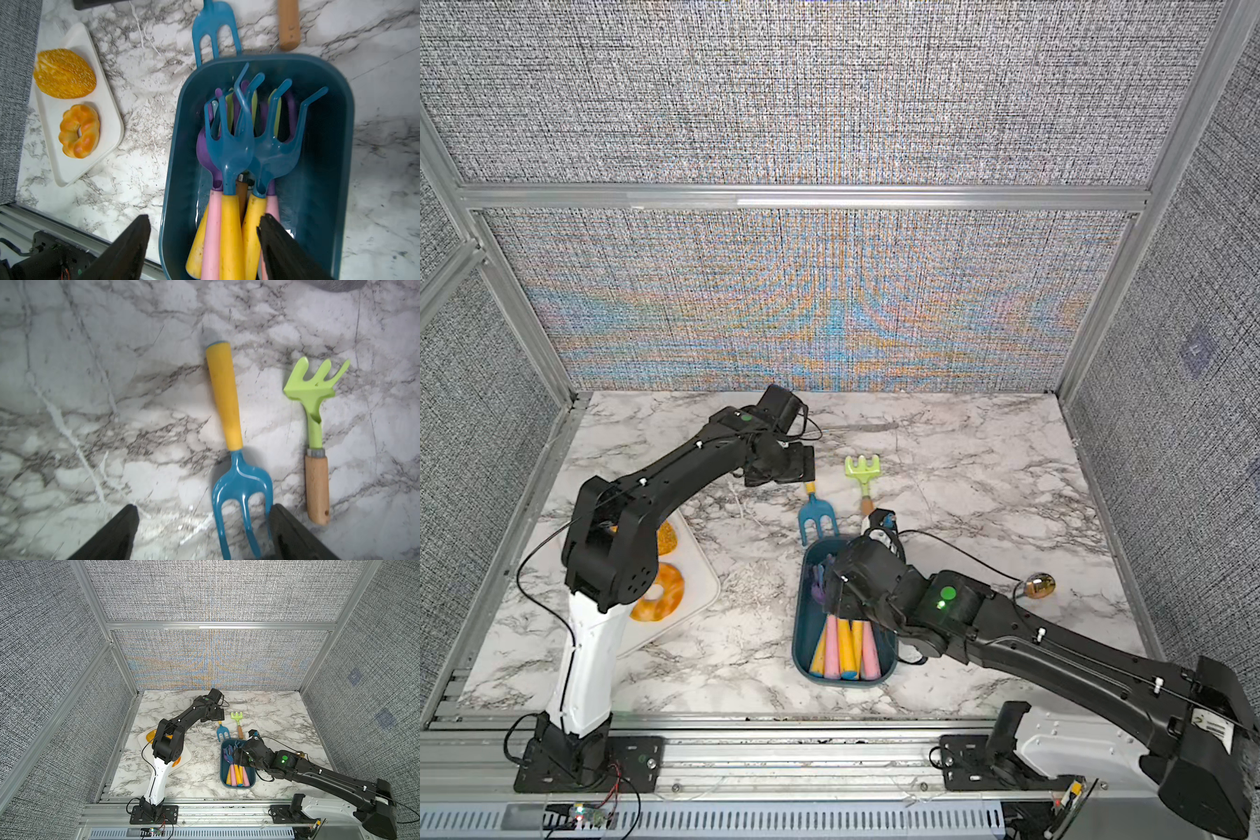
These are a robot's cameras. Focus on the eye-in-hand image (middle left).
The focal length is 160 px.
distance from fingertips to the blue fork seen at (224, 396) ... 0.096 m
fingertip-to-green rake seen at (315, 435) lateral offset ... Right by 0.135 m
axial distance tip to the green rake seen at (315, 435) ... 0.096 m
